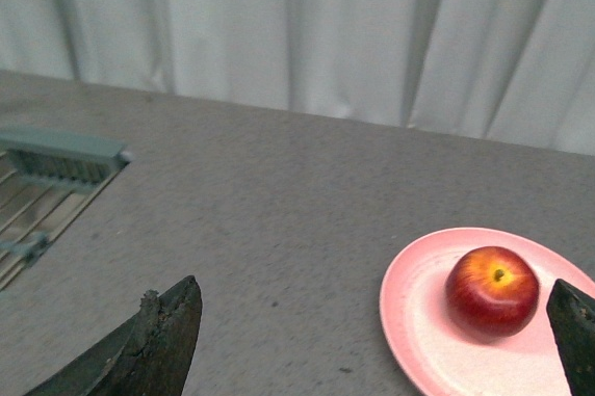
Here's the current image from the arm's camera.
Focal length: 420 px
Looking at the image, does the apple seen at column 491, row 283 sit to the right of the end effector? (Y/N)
Y
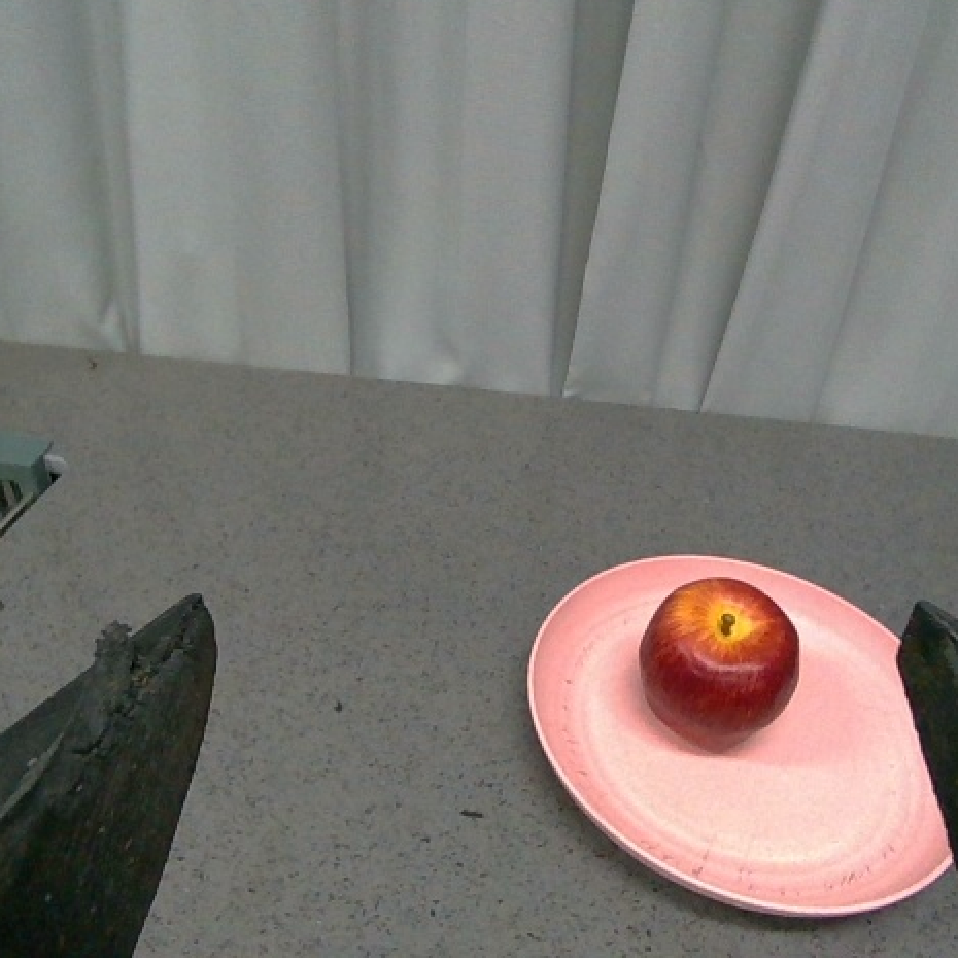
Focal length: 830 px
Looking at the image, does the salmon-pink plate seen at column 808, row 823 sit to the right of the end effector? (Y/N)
Y
